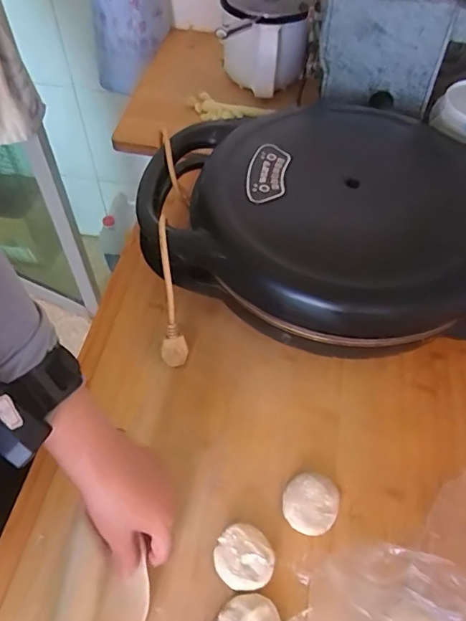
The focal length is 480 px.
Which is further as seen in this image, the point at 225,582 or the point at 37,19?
the point at 37,19

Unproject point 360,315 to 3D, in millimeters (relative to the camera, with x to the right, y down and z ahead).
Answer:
(133, 5, 501)

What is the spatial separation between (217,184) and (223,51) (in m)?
0.459

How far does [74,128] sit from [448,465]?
124.0 centimetres

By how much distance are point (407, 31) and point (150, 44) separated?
56.9 cm

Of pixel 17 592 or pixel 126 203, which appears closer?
pixel 17 592

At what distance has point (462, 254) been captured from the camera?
543 mm

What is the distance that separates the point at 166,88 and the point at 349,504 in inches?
32.19

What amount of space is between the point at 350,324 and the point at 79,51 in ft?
3.286

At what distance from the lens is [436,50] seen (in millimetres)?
672

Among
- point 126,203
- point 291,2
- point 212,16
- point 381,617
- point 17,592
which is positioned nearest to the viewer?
point 381,617

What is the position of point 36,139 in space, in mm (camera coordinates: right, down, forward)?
(-374, -327, 923)

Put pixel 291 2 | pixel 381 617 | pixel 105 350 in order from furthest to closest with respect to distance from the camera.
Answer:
pixel 291 2 > pixel 105 350 > pixel 381 617

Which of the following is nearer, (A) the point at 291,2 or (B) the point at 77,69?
(A) the point at 291,2

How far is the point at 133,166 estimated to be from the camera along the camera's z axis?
1.374 m

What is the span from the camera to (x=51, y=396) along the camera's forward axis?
1.222ft

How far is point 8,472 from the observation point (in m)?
0.558

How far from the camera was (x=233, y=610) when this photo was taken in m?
0.434

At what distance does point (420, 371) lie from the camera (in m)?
0.601

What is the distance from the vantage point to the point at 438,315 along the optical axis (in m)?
0.503

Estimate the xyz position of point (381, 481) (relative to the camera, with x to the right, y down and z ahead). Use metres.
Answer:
(0.160, 0.184, 0.521)

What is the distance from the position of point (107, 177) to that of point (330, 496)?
1.214 m

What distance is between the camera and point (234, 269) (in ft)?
1.733
